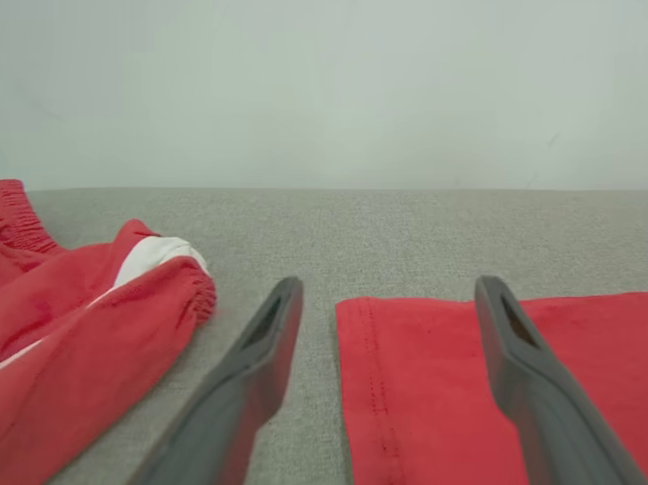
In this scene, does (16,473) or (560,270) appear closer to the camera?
(16,473)

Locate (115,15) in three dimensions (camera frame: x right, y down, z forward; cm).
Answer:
(-18.8, -20.6, 41.4)

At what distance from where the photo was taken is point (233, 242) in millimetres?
271

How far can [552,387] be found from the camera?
2.69 inches

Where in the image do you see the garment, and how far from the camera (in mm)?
[616, 402], 165 mm

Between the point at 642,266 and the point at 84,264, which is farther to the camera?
the point at 642,266

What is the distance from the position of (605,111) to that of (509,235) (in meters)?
0.331

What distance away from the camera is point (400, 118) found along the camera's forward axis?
0.478m

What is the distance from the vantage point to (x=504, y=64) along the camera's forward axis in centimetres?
45.1

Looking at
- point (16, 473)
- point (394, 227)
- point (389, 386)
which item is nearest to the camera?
point (16, 473)

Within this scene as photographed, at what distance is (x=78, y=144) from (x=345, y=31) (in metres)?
0.294

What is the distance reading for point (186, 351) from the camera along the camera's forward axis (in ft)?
0.640

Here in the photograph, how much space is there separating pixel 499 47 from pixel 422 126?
4.50 inches

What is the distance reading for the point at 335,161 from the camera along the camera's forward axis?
0.502 meters

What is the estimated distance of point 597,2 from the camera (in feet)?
1.375

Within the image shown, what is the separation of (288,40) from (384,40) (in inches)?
3.75

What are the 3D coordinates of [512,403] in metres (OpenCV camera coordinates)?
(0.035, 0.030, 0.076)

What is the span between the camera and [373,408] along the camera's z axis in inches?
6.55
